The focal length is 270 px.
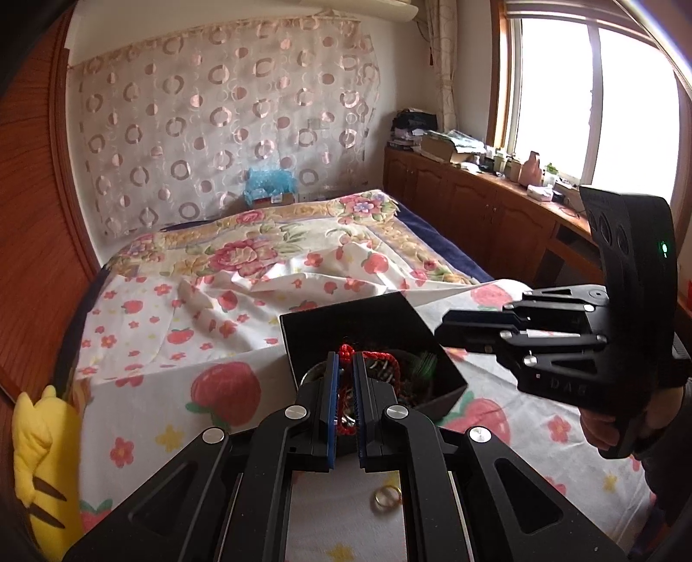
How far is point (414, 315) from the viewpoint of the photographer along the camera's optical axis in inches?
9.78

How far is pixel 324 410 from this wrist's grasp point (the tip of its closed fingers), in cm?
5.1

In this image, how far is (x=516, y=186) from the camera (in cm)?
119.9

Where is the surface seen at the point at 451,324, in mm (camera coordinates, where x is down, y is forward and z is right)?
(19, 157, 67)

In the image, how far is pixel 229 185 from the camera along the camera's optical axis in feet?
5.42

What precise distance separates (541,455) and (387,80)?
2318mm

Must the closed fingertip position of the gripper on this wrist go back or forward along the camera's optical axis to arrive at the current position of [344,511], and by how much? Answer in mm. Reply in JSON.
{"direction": "forward", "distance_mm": 20}

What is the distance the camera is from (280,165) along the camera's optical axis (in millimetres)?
1742

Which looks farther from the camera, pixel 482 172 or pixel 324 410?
pixel 482 172

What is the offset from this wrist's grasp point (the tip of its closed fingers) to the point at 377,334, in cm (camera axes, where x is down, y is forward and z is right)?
(0.8, 14.6, 3.4)

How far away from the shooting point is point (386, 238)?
3.520 ft

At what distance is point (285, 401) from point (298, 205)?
115.4cm

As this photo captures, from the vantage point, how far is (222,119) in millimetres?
1345

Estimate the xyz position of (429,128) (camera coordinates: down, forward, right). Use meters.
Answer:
(-1.270, 1.683, 0.642)

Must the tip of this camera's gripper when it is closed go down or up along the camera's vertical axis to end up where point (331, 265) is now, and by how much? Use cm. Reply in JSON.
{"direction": "up", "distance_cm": 12.8}

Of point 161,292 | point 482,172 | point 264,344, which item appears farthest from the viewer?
point 482,172

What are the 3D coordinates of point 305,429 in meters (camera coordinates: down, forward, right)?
(0.042, 0.074, -0.012)

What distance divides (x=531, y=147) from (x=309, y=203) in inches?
61.96

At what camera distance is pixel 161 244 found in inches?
37.75

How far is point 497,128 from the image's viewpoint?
136.5 centimetres

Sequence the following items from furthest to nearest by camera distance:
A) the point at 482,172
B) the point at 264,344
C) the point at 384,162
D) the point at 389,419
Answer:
the point at 384,162 → the point at 482,172 → the point at 264,344 → the point at 389,419

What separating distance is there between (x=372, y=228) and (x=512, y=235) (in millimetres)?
762

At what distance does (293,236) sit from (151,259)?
0.61m

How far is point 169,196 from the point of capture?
1472 mm

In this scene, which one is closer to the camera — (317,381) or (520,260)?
(317,381)

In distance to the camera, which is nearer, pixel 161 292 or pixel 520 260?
pixel 161 292

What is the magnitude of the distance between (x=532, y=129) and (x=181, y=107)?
2345 mm
